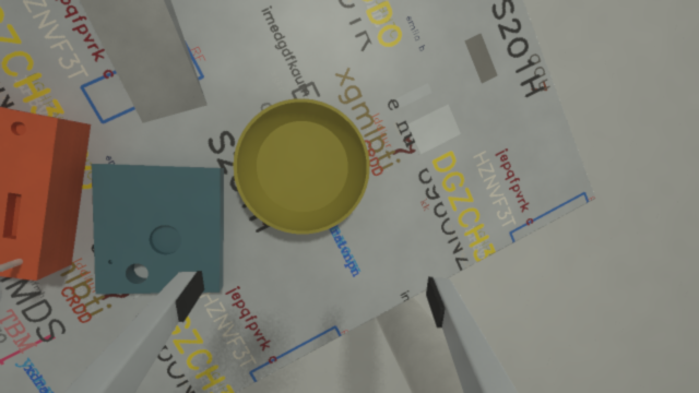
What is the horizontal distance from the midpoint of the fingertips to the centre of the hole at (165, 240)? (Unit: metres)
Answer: approximately 0.131 m
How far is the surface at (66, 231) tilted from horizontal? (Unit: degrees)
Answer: approximately 90 degrees
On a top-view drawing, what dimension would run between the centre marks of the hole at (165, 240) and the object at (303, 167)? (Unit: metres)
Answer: approximately 0.143 m
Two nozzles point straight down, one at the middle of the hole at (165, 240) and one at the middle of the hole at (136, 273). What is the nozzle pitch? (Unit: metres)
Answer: approximately 0.040 m
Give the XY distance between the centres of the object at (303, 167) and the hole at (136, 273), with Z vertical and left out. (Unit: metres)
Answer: approximately 0.181 m
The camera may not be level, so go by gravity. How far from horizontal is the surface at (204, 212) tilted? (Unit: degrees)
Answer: approximately 0 degrees
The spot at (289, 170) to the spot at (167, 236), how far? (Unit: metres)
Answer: approximately 0.129 m
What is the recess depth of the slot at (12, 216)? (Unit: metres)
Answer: approximately 0.009 m
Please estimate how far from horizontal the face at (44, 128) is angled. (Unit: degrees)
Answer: approximately 0 degrees
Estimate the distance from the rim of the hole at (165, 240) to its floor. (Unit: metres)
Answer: approximately 0.006 m
